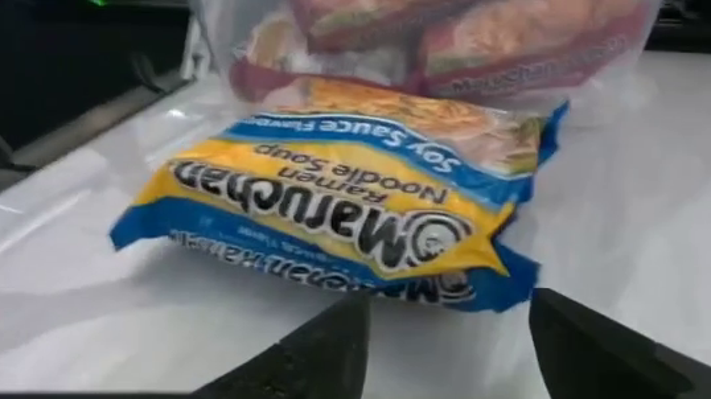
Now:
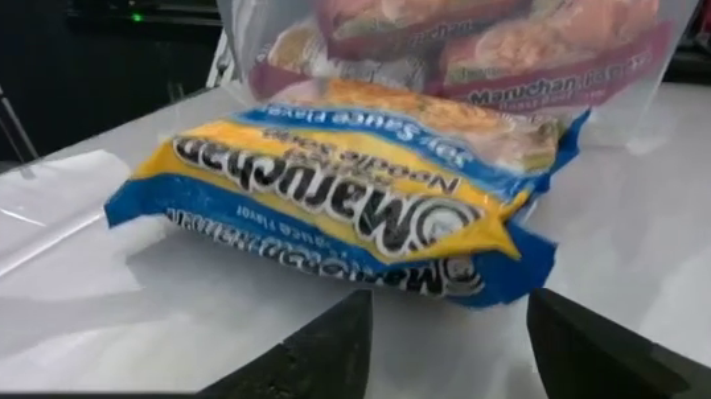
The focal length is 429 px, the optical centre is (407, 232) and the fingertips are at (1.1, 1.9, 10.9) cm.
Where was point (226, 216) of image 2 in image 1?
[228, 235]
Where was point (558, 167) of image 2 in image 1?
[541, 163]
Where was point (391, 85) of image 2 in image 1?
[373, 78]
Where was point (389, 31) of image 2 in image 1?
[367, 22]
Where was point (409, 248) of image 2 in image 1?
[407, 264]
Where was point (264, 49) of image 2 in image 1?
[242, 45]
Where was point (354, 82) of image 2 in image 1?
[338, 84]
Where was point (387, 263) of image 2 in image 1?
[387, 279]
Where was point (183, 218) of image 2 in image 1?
[186, 239]
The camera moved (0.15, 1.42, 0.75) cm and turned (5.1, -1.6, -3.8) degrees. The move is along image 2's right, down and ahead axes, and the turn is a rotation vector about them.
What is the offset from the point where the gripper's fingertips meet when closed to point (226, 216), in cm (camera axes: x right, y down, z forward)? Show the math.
Match in image 1: (228, 235)
Lens distortion: small
With the camera's turn undone = (228, 235) rotated by (-5.1, 1.6, 3.8) degrees = (240, 262)
Disparity in y = 262 - 216 = 46 px
Pixels from centre = 262 - 232 = 30 px
Depth = (focal length × move down - pixels from centre × move ahead) / disparity = (429 × 1.42 - 30 × 0.75) / 46 = (609.18 - 22.5) / 46 = 586.68 / 46 = 12.8 cm
Right of the camera = (x - centre x) × depth / focal length = (226 - 407) × 12.8 / 429 = -5.4 cm
Down from the camera = (y - centre y) × depth / focal length = (216 - 232) × 12.8 / 429 = -0.5 cm
Offset = (right, down, depth) - fingertips = (-5.4, -0.5, 12.8) - (1.1, 1.9, 10.9) = (-6.5, -2.4, 1.9) cm
If I closed now, would that point be between the fingertips? no
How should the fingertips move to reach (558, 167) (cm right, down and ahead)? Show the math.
Match in image 1: (541, 163)
Lens distortion: small
With the camera's turn undone = (541, 163) rotated by (-5.1, 1.6, 3.8) degrees = (556, 211)
Disparity in y = 211 - 167 = 44 px
Pixels from centre = 211 - 232 = -21 px
Depth = (focal length × move down - pixels from centre × move ahead) / disparity = (429 × 1.42 - (-21) × 0.75) / 44 = (609.18 - (-15.75)) / 44 = 624.93 / 44 = 14.2 cm
Right of the camera = (x - centre x) × depth / focal length = (558 - 407) × 14.2 / 429 = 5.0 cm
Down from the camera = (y - centre y) × depth / focal length = (167 - 232) × 14.2 / 429 = -2.2 cm
Offset = (right, down, depth) - fingertips = (5.0, -2.2, 14.2) - (1.1, 1.9, 10.9) = (3.9, -4.1, 3.3) cm
If I closed now, would that point be between the fingertips? no
